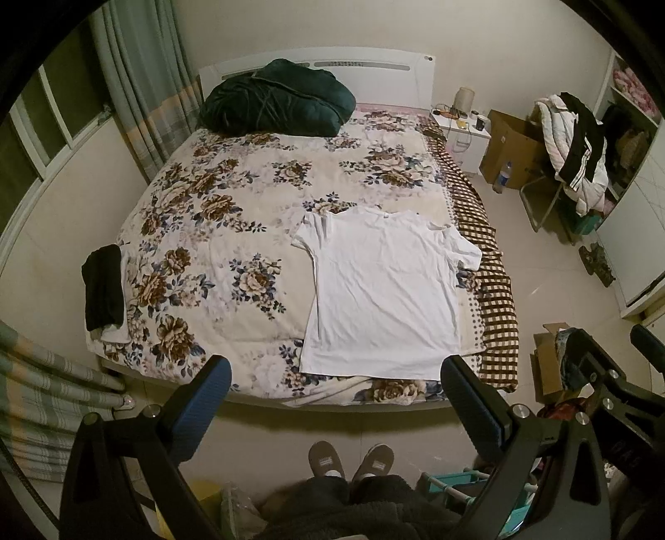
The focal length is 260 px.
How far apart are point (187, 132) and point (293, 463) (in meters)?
2.222

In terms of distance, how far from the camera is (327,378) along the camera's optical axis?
0.656 meters

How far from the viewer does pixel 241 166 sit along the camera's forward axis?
3.576ft

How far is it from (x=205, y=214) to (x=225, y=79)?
53.79 inches

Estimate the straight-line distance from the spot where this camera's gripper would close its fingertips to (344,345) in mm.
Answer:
581

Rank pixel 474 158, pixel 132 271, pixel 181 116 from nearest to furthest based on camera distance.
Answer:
1. pixel 132 271
2. pixel 181 116
3. pixel 474 158

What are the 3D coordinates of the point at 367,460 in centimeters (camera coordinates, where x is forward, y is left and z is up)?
(85.8, -13.4, -73.8)

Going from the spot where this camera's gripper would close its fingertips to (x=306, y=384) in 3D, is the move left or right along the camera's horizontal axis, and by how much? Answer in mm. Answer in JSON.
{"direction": "left", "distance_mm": 76}

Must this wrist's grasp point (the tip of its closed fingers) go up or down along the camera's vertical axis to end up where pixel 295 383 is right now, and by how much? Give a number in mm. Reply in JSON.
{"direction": "down", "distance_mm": 245}

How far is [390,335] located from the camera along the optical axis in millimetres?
695

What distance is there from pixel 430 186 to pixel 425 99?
1.099m

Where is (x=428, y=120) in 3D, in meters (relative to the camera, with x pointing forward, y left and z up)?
(1.394, -0.636, 1.096)

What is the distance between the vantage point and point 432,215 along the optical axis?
0.903 meters

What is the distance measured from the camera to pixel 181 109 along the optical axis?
129.7 centimetres

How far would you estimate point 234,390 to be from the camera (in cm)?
64.4

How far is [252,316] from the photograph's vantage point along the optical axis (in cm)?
72.3

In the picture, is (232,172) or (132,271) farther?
(232,172)

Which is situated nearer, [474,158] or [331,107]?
[331,107]

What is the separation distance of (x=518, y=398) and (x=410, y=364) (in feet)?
2.823

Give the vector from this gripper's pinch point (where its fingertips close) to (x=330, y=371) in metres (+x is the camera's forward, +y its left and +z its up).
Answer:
(0.529, 0.013, -0.211)

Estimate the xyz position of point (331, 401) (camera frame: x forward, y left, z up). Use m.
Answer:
(0.643, 0.011, -0.329)

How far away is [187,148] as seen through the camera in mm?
1241

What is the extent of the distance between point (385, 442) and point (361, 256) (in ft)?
2.543

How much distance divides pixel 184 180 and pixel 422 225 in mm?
1144

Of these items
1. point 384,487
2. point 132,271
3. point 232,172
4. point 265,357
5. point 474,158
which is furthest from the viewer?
point 474,158

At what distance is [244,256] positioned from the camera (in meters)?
0.826

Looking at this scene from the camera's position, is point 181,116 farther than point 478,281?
Yes
